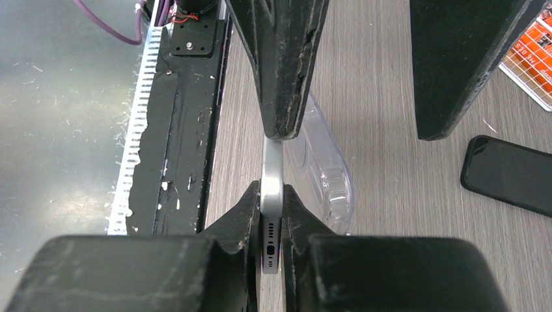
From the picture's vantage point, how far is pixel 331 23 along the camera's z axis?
0.43m

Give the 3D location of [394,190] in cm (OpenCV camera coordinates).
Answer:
(15.4, 4.4, 36.8)

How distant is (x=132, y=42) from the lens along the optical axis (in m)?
0.45

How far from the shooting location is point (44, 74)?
46.1cm

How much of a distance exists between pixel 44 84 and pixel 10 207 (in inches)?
7.79

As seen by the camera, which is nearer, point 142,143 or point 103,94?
point 142,143

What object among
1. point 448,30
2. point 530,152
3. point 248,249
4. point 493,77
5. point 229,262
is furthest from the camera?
point 493,77

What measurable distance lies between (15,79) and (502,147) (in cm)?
74.2

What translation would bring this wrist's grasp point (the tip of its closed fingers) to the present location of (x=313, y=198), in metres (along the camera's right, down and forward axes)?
(0.051, 0.039, 0.231)

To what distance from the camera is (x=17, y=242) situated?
398 millimetres

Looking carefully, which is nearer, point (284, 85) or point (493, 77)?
point (284, 85)

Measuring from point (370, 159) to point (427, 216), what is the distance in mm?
101

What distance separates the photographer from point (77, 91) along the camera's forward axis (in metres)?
0.45

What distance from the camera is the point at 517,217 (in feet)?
1.14

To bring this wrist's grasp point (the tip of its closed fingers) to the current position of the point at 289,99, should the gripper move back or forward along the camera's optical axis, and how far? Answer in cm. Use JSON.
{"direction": "back", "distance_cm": 6.2}

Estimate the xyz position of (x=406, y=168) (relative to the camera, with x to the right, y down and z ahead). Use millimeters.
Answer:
(171, 16, 373)

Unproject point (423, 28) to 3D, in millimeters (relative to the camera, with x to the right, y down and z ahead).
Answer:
(61, -54, 116)

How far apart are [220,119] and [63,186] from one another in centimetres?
25.2

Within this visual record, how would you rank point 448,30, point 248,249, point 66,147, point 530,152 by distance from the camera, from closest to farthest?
1. point 248,249
2. point 448,30
3. point 530,152
4. point 66,147

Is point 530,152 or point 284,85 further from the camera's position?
point 530,152

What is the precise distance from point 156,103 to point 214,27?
15.1 centimetres

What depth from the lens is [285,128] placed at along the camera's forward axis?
0.10 m

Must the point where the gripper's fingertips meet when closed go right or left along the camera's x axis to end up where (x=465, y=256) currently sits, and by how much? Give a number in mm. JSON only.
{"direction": "right", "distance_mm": 25}

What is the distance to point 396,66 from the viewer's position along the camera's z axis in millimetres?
408

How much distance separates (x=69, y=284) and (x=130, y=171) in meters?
0.42

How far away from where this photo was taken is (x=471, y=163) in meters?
0.36

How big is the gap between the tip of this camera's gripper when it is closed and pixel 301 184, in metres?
0.24
